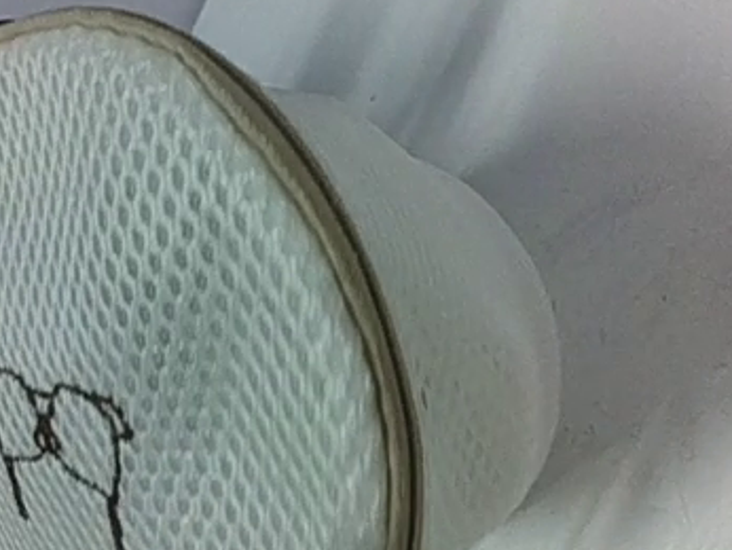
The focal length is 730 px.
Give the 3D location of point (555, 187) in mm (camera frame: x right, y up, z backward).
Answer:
(84, 39, -314)

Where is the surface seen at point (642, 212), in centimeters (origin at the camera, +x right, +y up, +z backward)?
(11.1, 2.6, -27.8)

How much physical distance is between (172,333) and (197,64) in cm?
4.2

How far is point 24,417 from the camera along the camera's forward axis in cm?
14.2

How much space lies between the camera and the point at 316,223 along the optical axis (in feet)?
0.317

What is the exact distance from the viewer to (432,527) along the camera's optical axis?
106 millimetres

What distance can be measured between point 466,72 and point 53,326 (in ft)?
0.971

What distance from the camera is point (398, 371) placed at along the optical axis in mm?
97

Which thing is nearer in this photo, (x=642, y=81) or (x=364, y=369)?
(x=364, y=369)

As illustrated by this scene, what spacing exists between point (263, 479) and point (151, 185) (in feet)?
0.160

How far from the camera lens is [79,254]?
122 mm

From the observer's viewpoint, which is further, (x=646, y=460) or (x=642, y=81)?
(x=642, y=81)

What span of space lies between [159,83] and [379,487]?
0.068m

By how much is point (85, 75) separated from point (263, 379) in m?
0.060

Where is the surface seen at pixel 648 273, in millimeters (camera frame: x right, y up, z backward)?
(110, 1, -269)

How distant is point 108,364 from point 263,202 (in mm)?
47

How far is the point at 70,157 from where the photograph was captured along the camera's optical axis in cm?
11.9

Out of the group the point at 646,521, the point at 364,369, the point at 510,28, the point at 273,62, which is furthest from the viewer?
the point at 273,62

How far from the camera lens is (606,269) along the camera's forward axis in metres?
0.283

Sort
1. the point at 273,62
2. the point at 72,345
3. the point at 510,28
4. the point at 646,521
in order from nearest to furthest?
1. the point at 72,345
2. the point at 646,521
3. the point at 510,28
4. the point at 273,62

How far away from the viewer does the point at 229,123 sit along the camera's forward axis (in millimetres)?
100

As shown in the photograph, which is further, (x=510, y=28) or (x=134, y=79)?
(x=510, y=28)

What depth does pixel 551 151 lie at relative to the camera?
32.1cm
